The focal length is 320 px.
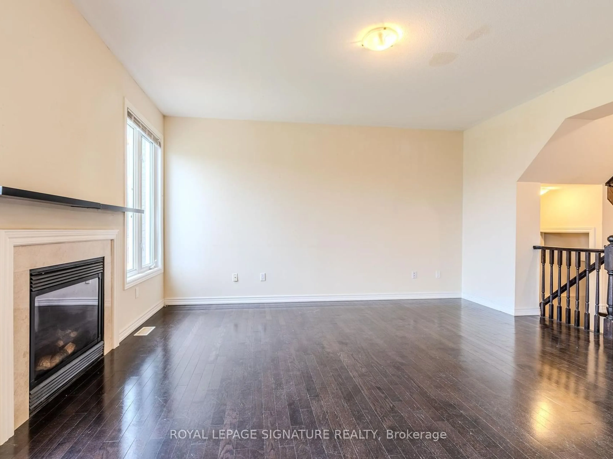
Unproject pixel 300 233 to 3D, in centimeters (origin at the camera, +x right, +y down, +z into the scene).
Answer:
(-9, 6, 496)

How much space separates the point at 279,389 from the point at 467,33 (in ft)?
10.4

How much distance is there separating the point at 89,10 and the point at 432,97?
3535 millimetres

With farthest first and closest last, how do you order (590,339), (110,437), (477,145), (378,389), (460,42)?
(477,145) > (590,339) > (460,42) > (378,389) > (110,437)

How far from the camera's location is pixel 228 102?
13.5ft

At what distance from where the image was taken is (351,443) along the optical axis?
1696 millimetres

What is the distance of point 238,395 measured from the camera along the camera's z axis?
218 centimetres

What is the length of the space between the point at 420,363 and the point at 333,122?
11.9ft

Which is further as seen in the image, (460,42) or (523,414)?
(460,42)

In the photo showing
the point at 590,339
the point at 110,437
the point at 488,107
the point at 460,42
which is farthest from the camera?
the point at 488,107

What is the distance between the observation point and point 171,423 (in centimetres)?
187

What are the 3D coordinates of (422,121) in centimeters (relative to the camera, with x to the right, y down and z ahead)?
(178, -166, 484)

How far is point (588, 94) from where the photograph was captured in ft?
10.6

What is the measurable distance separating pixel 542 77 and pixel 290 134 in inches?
125

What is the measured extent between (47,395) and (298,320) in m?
2.48

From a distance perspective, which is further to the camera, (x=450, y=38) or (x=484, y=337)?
(x=484, y=337)

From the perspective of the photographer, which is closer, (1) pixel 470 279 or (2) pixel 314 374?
(2) pixel 314 374

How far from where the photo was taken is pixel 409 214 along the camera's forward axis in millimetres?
5224

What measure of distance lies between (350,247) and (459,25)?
3.25 metres

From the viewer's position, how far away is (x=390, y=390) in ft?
7.41

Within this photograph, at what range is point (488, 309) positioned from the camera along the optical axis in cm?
455

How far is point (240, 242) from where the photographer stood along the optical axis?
15.8ft

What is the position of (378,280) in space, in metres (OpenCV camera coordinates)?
(1.17, 0.82, 5.15)
